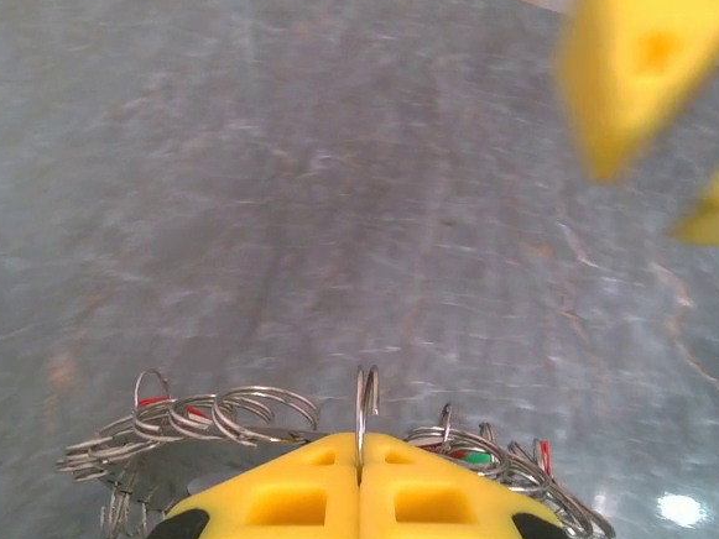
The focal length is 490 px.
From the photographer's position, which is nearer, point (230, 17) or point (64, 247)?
point (64, 247)

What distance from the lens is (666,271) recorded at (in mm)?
319

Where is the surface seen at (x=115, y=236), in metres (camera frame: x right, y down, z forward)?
(-0.147, -0.020, 0.289)

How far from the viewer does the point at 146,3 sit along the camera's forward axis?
455mm

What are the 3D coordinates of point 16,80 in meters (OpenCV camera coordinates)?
(-0.262, -0.144, 0.368)

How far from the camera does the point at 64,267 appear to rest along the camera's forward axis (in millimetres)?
273

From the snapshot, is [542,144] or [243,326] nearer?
[243,326]

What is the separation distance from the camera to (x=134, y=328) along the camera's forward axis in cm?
25.5

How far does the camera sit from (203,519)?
0.202 feet

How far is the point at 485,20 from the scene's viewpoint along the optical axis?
0.501 metres

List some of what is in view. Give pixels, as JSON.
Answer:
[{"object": "thin wire ring", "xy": [365, 402]}]

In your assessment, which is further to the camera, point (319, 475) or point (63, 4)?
point (63, 4)

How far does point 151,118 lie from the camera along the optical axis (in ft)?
1.174

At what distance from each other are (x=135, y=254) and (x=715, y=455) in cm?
33.2

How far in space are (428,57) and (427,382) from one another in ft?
1.047

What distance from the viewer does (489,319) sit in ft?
0.926

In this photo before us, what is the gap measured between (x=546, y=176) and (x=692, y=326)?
0.140m

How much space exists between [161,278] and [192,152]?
10.8 centimetres
